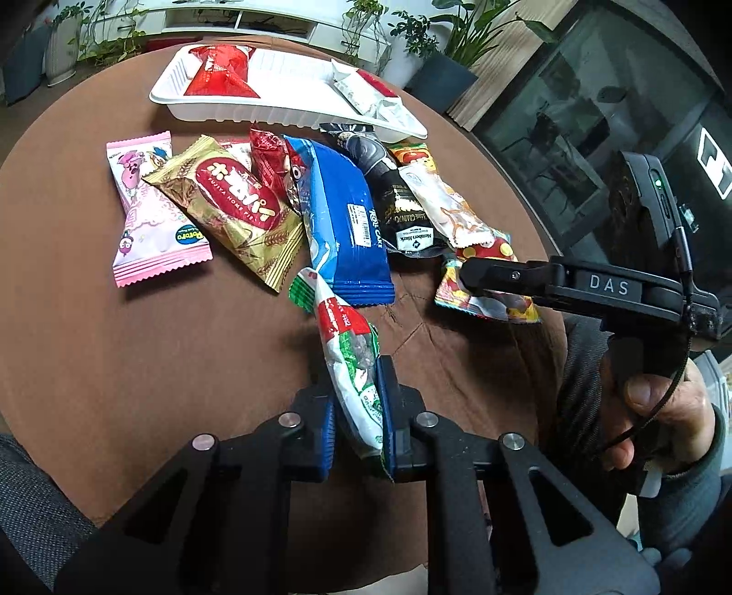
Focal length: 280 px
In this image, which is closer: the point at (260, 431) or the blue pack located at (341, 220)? point at (260, 431)
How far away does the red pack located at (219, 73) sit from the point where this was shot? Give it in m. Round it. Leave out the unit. 0.16
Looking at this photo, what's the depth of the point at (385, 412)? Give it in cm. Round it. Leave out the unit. 8
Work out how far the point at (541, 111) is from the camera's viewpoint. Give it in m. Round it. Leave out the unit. 1.88
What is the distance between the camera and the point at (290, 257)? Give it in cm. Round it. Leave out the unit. 14
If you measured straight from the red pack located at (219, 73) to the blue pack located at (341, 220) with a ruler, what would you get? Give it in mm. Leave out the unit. 178
